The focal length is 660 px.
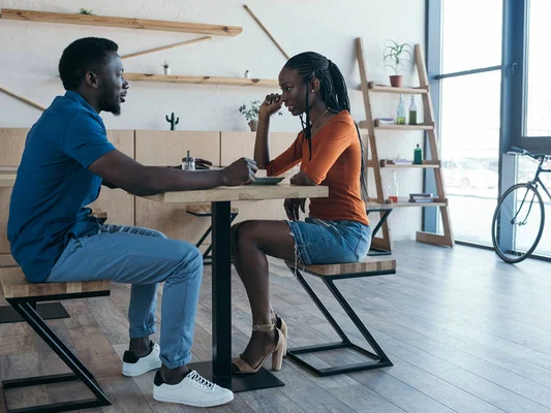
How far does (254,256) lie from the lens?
2.29m

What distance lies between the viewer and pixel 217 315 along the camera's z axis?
222 cm

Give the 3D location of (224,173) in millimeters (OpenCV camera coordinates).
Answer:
(-152, -98, 1995)

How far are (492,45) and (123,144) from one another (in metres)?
3.13

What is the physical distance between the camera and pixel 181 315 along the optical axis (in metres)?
2.03

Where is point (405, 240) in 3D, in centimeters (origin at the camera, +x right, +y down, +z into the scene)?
(120, 31, 617)

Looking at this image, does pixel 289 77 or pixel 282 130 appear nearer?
pixel 289 77

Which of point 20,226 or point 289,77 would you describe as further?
point 289,77

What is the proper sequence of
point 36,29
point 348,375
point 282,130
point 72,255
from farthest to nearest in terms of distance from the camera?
point 282,130 > point 36,29 > point 348,375 > point 72,255

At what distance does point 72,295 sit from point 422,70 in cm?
465

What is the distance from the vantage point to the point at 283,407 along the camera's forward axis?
2108 millimetres

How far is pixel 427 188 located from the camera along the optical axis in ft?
20.6

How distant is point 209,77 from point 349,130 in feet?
9.81

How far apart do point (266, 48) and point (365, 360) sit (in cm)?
353

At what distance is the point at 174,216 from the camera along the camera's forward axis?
5.08m

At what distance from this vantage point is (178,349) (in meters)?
2.06

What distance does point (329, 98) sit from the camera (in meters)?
2.54

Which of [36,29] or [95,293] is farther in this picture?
[36,29]

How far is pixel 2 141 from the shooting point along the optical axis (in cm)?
458

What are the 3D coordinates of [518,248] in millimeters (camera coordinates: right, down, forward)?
(1950, 336, 5378)

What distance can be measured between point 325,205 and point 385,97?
3.79 meters

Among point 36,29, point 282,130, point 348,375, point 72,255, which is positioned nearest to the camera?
point 72,255

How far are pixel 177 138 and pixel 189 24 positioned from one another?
910 millimetres
